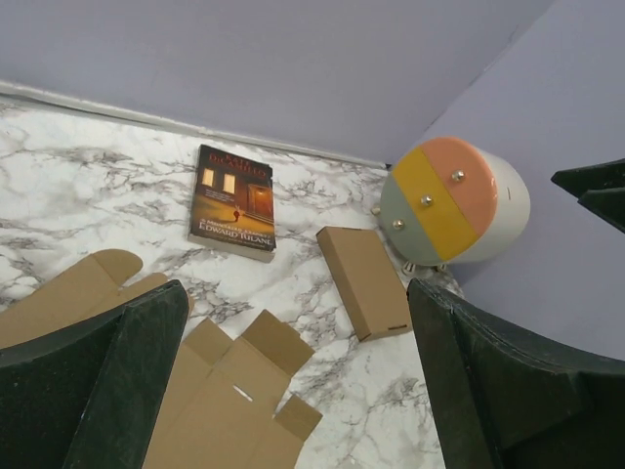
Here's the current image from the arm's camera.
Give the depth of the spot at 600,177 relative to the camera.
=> 42.1 centimeters
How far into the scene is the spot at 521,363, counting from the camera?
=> 7.0 centimeters
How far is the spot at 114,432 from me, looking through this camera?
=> 9.4 centimeters
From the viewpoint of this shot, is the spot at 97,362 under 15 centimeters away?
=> yes
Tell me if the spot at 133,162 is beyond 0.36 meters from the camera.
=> yes
